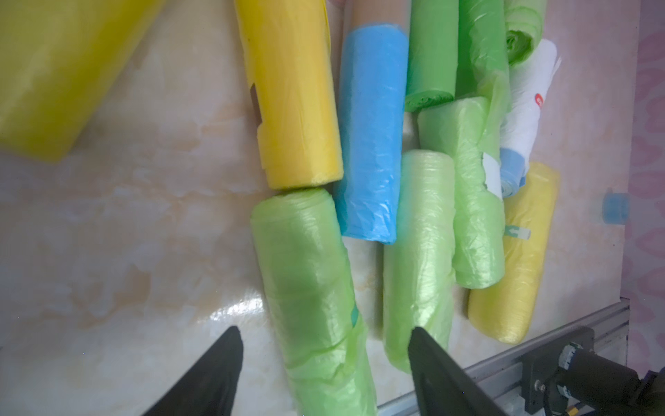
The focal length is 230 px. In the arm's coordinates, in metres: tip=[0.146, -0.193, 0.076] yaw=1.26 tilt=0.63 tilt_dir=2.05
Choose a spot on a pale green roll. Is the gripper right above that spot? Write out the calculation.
Pale green roll: pixel (306, 259)
Going straight down, the gripper lands at: (300, 310)
Error right in the picture: about 0.002 m
Error up in the picture: about 0.025 m
Picture right, in the arm's axes = (cos(yaw), sin(yaw)) = (cos(1.26), sin(1.26)) = (0.306, 0.952)
Picture up, in the arm's axes = (-sin(yaw), cos(yaw)) = (-0.952, 0.306)
Move = error right * picture right + error up * picture up = 0.002 * (0.306, 0.952) + 0.025 * (-0.952, 0.306) = (-0.023, 0.010) m
Target = tip + move = (0.146, -0.193) + (-0.023, 0.010) = (0.123, -0.183) m
Length of the move = sqrt((-0.023)^2 + 0.010^2) = 0.025 m
Lined up (within 0.02 m)? 0.025 >= 0.02, so no
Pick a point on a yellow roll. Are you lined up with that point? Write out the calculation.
Yellow roll: pixel (294, 93)
Going straight down, the gripper lands at: (300, 310)
Error right in the picture: about -0.003 m
Error up in the picture: about 0.102 m
Picture right, in the arm's axes = (cos(yaw), sin(yaw)) = (cos(1.26), sin(1.26)) = (0.306, 0.952)
Picture up, in the arm's axes = (-sin(yaw), cos(yaw)) = (-0.952, 0.306)
Move = error right * picture right + error up * picture up = -0.003 * (0.306, 0.952) + 0.102 * (-0.952, 0.306) = (-0.098, 0.028) m
Target = tip + move = (0.146, -0.193) + (-0.098, 0.028) = (0.048, -0.165) m
Length of the move = sqrt((-0.098)^2 + 0.028^2) = 0.102 m
Lined up (within 0.02 m)? 0.102 >= 0.02, so no
